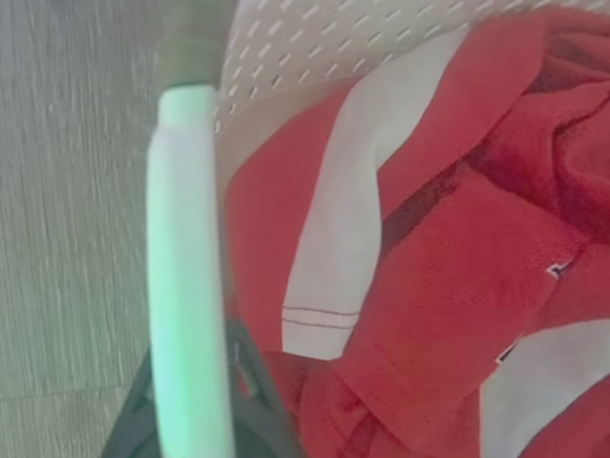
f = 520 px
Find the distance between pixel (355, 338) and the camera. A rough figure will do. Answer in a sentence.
The depth of pixel (355, 338) is 0.18 m.
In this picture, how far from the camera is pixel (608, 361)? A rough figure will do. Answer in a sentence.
Pixel (608, 361) appears at a camera distance of 0.18 m.
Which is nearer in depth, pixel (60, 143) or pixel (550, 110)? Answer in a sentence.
From the camera's viewpoint, the closer of pixel (60, 143) and pixel (550, 110) is pixel (550, 110).
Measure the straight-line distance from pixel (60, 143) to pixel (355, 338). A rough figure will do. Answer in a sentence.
Taking depth into account, pixel (60, 143) and pixel (355, 338) are 0.15 m apart.
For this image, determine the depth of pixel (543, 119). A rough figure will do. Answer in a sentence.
The z-distance from the camera to pixel (543, 119) is 0.18 m.
